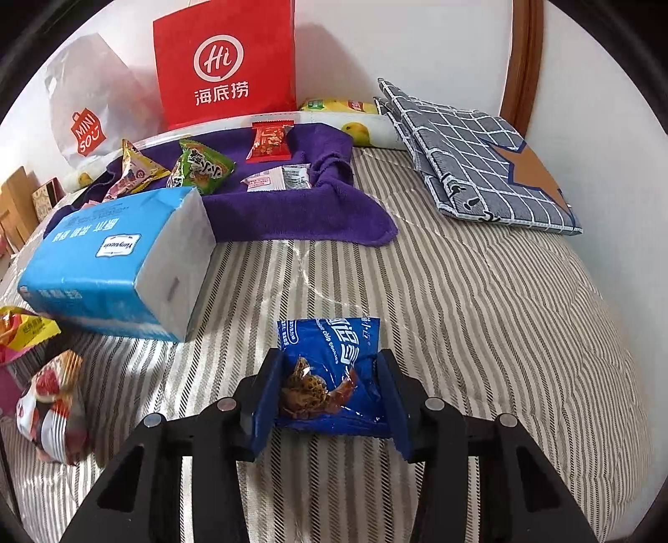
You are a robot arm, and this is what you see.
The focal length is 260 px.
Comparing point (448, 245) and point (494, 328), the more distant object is point (448, 245).
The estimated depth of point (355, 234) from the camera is 18.3 cm.
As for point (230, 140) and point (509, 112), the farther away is point (509, 112).
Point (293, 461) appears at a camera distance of 9.3 cm.
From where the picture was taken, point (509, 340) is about 13.7 cm away.
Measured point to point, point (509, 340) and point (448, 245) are 9.1 cm apart.
